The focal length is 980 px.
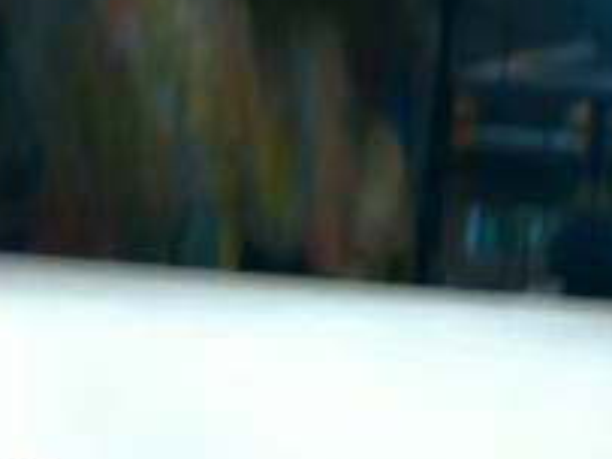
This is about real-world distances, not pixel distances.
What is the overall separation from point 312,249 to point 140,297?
12.8cm

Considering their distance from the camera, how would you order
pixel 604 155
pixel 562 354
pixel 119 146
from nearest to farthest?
1. pixel 562 354
2. pixel 604 155
3. pixel 119 146

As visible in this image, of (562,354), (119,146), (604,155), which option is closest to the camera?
(562,354)

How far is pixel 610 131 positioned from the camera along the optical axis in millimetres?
763

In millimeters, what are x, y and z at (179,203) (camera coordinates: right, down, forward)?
(-91, -20, 791)

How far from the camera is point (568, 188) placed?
75.9 cm

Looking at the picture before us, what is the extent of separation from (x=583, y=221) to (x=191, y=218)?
30.3cm

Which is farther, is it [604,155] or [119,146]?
[119,146]

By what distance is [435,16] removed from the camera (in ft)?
2.653

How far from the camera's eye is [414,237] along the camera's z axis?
2.514ft

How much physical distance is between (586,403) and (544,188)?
0.640ft

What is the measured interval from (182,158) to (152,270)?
9.5 cm

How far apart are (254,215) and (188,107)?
0.340 ft

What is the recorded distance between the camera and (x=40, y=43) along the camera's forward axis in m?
0.842

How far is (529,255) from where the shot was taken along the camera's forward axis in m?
0.751

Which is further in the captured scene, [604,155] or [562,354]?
[604,155]

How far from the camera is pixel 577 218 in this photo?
75.2cm

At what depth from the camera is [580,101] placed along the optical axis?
0.772 meters

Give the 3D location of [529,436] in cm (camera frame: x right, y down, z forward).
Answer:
(14.9, 13.8, 64.2)

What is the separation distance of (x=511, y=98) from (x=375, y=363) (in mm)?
253

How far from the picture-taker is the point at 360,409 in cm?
67.5

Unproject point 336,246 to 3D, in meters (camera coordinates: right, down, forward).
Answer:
(0.026, 0.012, 0.766)
